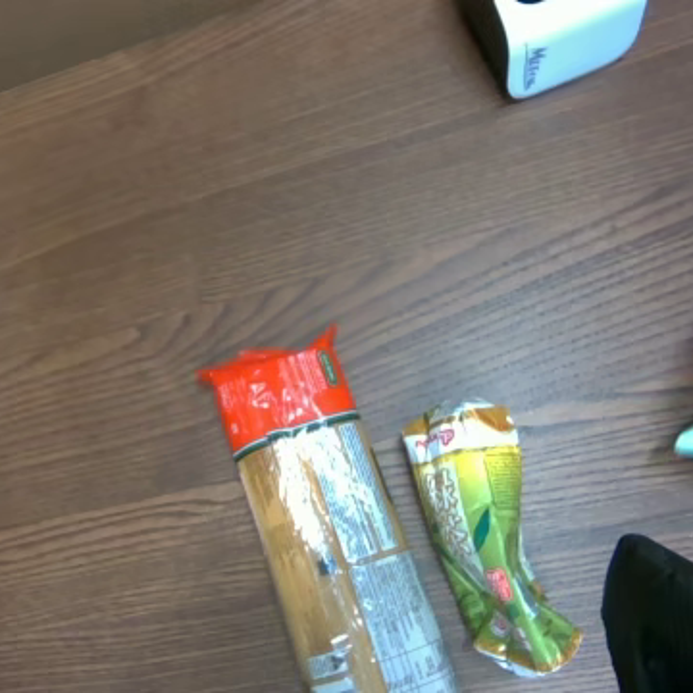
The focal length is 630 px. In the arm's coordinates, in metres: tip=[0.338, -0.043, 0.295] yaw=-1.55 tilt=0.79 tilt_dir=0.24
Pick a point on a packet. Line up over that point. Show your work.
Packet: pixel (355, 607)
Going straight down, the gripper lands at: (366, 555)
Error right in the picture ≈ -0.008 m
Error up in the picture ≈ -0.026 m
Picture right, in the arm's axes = (cos(yaw), sin(yaw)) = (cos(-1.55), sin(-1.55)) = (0.021, -1.000)
Picture up, in the arm's axes = (-sin(yaw), cos(yaw)) = (1.000, 0.021)
Move = error right · picture right + error up · picture up = -0.008 · (0.021, -1.000) + (-0.026) · (1.000, 0.021) = (-0.026, 0.007) m
Goal = tip + move = (0.338, -0.043) + (-0.026, 0.007) = (0.312, -0.036) m
Distance to move = √((-0.026)² + 0.007²) = 0.027 m
Lined up before the move (within 0.02 m)? 0.027 ≥ 0.02, so no
